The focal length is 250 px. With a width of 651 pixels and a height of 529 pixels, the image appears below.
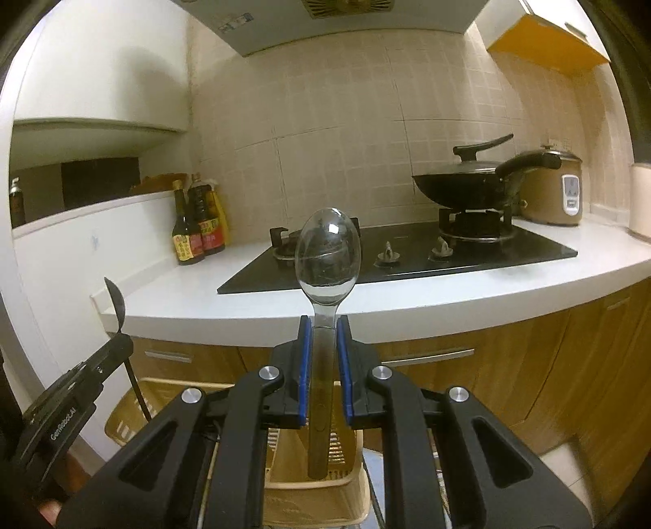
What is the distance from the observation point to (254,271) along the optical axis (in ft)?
1.727

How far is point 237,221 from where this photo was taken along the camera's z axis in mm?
927

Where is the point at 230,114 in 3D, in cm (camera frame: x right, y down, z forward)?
(-35.9, -58.1, 79.0)

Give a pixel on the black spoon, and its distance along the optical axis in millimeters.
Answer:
[116,301], 140 millimeters

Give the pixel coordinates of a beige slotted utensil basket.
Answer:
(122, 411)

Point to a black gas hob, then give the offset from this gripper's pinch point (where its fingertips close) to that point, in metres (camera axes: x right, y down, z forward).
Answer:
[407, 256], offset (0.157, -0.052, 0.326)

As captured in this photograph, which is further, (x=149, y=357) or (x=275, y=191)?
(x=275, y=191)

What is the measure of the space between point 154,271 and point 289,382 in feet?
2.461

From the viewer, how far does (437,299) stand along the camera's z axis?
0.301 m

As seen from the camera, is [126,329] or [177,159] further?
[177,159]

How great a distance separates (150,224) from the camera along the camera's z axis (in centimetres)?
64.0

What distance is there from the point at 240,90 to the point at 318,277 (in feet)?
3.206

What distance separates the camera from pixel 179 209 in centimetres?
69.5

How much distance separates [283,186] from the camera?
0.863m

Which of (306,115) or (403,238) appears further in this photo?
(306,115)

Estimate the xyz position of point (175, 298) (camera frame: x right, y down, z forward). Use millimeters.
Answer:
(-305, 69, 446)

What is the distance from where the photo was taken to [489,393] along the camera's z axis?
35.3 cm

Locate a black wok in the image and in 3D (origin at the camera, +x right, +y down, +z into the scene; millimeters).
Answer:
[460, 189], at (300, -166, 474)

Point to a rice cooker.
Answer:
(553, 191)

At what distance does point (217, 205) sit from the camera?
84.9cm

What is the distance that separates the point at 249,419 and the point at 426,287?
12.96 inches

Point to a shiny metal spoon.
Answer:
[328,254]

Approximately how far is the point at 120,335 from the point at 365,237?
1.966 ft
